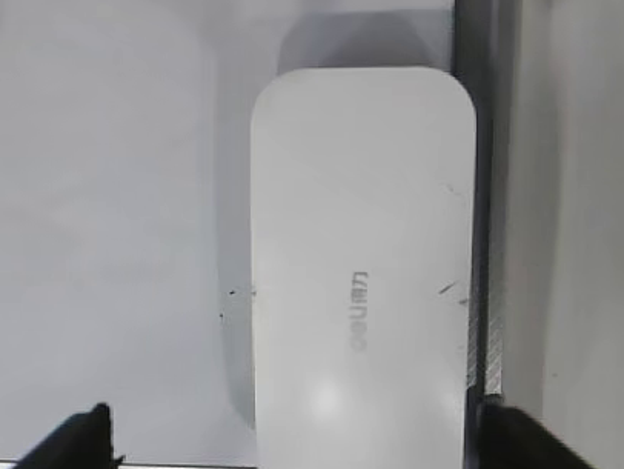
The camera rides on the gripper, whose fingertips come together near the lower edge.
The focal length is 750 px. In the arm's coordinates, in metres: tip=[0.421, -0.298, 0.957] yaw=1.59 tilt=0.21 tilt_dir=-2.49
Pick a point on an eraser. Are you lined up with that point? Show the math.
Eraser: at (363, 291)
Where the gripper would land: (325, 304)
Error right in the picture ≈ 0.011 m
Error up in the picture ≈ 0.004 m
Picture right, in the arm's axes = (cos(yaw), sin(yaw)) = (cos(1.59), sin(1.59)) = (-0.019, 1.000)
Picture up, in the arm's axes = (-sin(yaw), cos(yaw)) = (-1.000, -0.019)
Move = error right * picture right + error up * picture up = 0.011 * (-0.019, 1.000) + 0.004 * (-1.000, -0.019) = (-0.004, 0.011) m
Target = tip + move = (0.421, -0.298) + (-0.004, 0.011) = (0.417, -0.287) m
Length of the move = sqrt((-0.004)^2 + 0.011^2) = 0.012 m
Lined up (within 0.02 m)? 0.012 < 0.02, so yes
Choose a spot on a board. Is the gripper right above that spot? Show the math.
Board: at (33, 191)
Where the gripper would land: (325, 304)
Error right in the picture ≈ -0.100 m
Error up in the picture ≈ 0.027 m
Picture right, in the arm's axes = (cos(yaw), sin(yaw)) = (cos(1.59), sin(1.59)) = (-0.019, 1.000)
Picture up, in the arm's axes = (-sin(yaw), cos(yaw)) = (-1.000, -0.019)
Move = error right * picture right + error up * picture up = -0.100 * (-0.019, 1.000) + 0.027 * (-1.000, -0.019) = (-0.025, -0.101) m
Target = tip + move = (0.421, -0.298) + (-0.025, -0.101) = (0.396, -0.399) m
Length of the move = sqrt((-0.025)^2 + (-0.101)^2) = 0.104 m
Lined up (within 0.02 m)? 0.104 >= 0.02, so no
